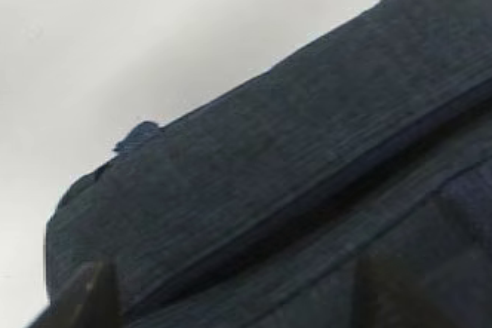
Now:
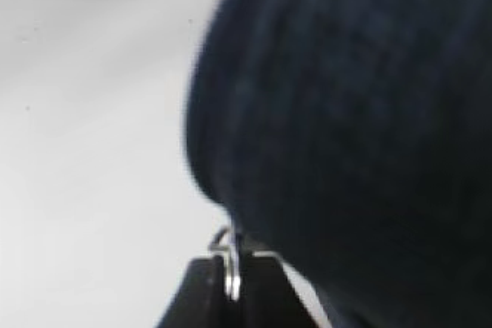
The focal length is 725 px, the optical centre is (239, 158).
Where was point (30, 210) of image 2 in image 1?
out of view
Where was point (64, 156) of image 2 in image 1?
[10, 313]
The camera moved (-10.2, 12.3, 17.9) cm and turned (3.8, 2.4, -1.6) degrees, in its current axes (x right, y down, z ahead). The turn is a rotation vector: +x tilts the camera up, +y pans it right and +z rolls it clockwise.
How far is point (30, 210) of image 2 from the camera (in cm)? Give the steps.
In image 1: out of view, so can't triangulate
Depth ~ 25.4 cm
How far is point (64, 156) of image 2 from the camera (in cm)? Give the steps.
In image 1: (10, 313)
Lens distortion: small
Without the rotation = (10, 313) rotated by (-3.8, -2.4, 1.6) degrees = (-33, 360)
Shift in y = 360 - 156 = 204 px
Pixels from centre = 360 - 158 = 202 px
Depth = (focal length * move down - pixels from centre * move ahead) / shift = (725 * 12.3 - 202 * 17.9) / 204 = (8917.5 - 3615.8) / 204 = 5301.7 / 204 = 26.0 cm
